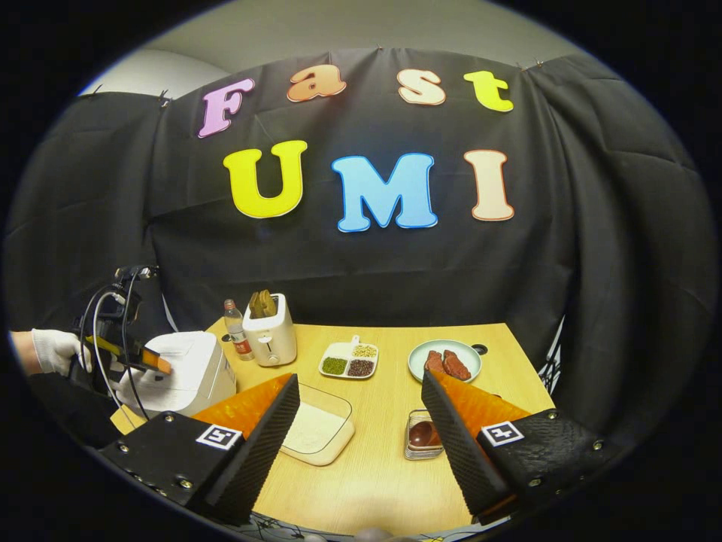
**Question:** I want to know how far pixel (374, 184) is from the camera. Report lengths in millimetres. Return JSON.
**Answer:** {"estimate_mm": 760}

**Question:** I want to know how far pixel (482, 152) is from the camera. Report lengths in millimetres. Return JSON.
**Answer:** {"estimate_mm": 678}

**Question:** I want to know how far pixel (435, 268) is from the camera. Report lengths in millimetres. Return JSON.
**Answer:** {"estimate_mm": 817}

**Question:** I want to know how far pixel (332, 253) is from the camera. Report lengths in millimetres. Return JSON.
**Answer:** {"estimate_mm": 837}

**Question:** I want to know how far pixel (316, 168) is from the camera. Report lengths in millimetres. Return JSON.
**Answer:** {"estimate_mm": 753}

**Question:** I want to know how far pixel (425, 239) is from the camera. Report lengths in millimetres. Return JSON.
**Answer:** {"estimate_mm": 794}

